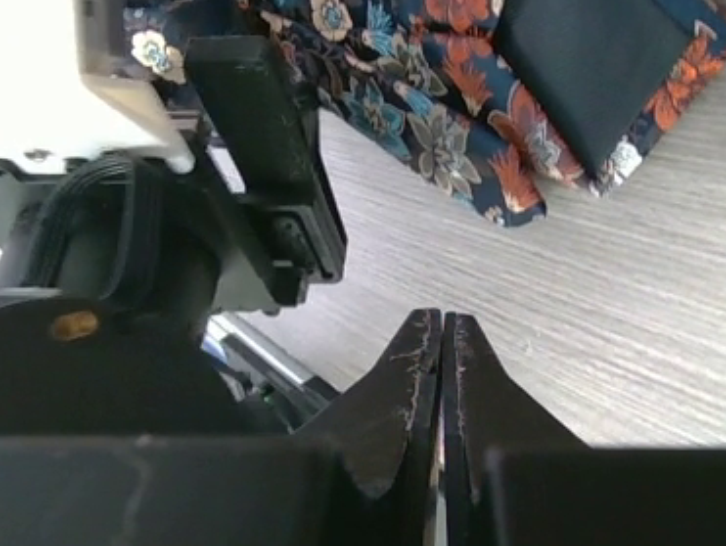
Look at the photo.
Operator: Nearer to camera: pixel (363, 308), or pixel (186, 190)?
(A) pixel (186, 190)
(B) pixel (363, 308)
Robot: (A)
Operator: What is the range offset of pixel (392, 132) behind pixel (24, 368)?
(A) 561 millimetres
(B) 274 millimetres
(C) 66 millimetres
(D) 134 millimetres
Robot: (D)
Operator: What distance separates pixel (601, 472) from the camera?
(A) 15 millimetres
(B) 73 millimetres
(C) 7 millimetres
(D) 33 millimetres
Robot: (D)
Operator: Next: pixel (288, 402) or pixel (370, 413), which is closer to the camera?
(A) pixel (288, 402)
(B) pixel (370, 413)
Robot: (B)
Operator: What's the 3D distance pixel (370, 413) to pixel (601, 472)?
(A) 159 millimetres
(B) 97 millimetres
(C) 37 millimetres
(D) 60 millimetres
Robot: (D)
